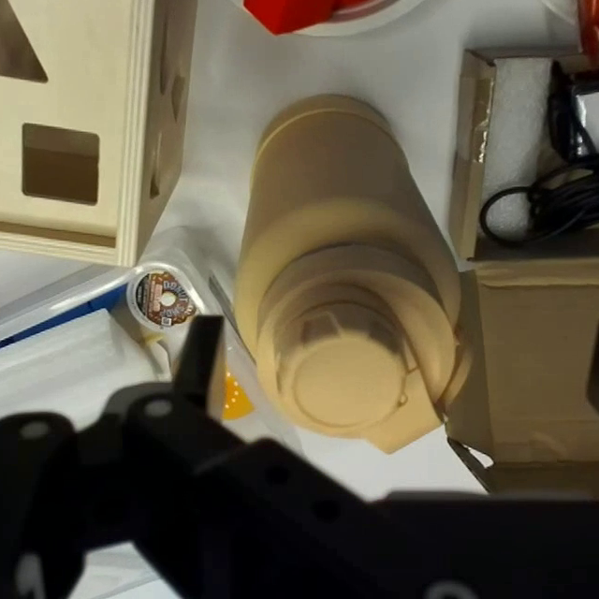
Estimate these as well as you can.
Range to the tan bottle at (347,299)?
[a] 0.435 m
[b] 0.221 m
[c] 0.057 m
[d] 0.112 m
b
